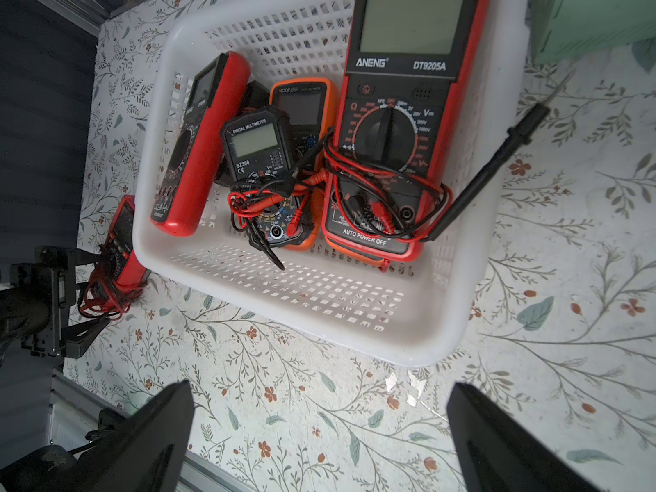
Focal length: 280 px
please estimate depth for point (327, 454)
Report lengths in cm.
Approximately 31.8 cm.
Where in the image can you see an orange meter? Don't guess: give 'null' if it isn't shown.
(303, 106)
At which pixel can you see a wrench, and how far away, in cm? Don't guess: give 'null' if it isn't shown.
null
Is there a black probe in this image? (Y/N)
Y.
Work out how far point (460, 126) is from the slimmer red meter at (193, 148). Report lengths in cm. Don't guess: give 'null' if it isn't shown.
Approximately 24.5 cm.
